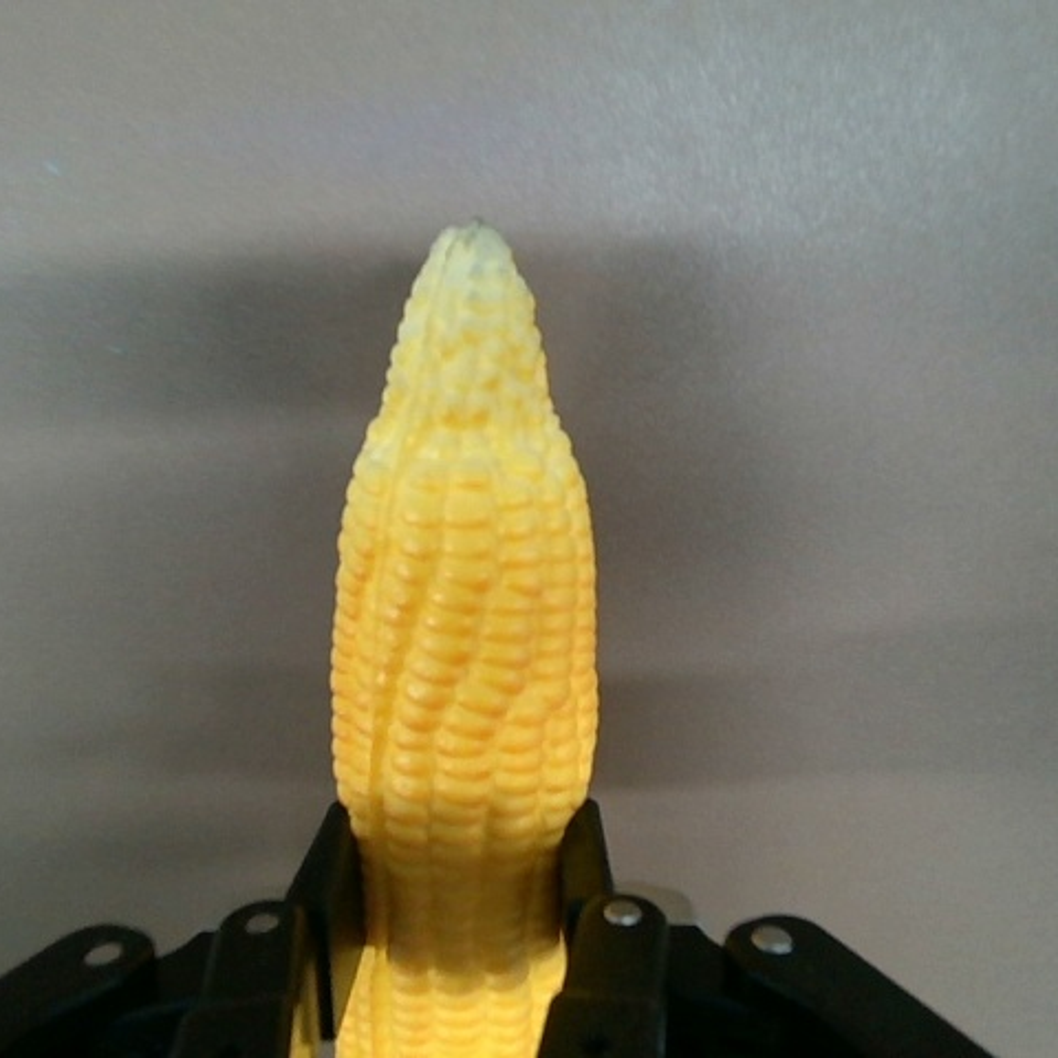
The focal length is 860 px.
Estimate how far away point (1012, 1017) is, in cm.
21.3
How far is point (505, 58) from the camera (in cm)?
14.7
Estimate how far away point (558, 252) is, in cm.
15.7
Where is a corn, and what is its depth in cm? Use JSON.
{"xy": [463, 688], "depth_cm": 12.9}
